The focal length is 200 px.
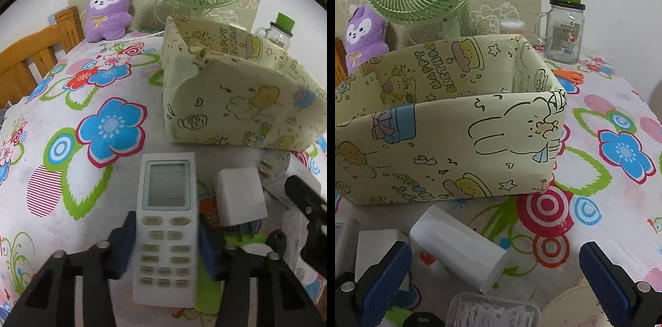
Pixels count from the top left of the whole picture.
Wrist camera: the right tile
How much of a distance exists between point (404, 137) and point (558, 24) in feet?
1.243

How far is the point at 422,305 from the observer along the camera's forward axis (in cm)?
11.5

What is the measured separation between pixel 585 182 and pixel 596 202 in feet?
0.075

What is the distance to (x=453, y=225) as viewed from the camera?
0.112m

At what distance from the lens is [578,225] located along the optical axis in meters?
0.154

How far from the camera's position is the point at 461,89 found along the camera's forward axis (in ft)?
0.786

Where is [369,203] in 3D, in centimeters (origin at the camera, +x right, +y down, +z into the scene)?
(-12.8, 3.6, 16.9)

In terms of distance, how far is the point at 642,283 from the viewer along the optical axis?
58 millimetres

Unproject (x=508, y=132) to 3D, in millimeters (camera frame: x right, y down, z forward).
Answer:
(6, -17, 113)

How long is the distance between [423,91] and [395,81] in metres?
0.040

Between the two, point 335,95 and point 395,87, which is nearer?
point 335,95

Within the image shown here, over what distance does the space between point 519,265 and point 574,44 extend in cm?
40.2

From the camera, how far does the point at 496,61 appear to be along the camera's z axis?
21.7cm

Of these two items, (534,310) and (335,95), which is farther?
(335,95)

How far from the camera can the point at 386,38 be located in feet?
1.376

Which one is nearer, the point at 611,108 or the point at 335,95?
the point at 335,95

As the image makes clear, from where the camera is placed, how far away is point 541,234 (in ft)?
0.497
